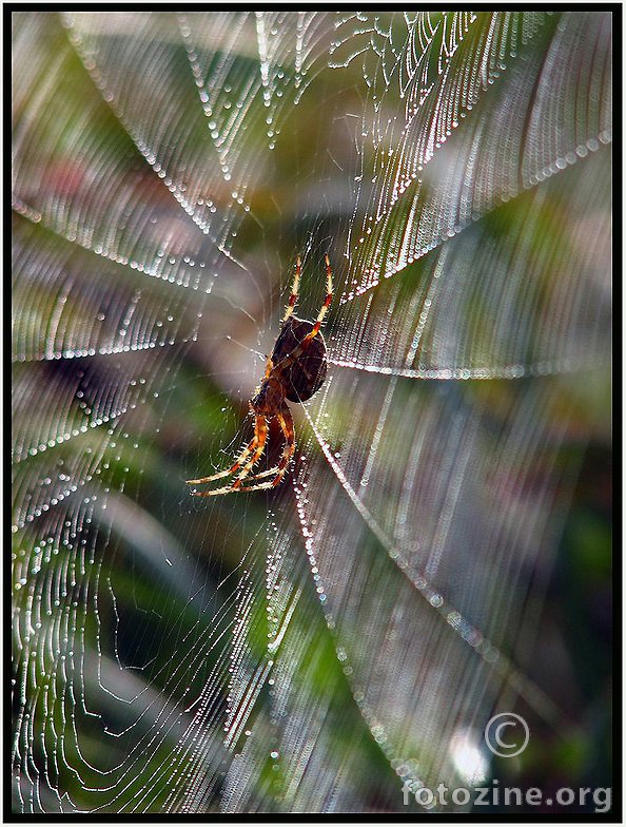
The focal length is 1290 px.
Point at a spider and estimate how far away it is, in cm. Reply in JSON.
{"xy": [273, 392], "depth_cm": 16.5}
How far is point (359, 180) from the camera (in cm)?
15.5
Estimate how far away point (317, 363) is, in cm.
16.1
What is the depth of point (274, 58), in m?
0.161
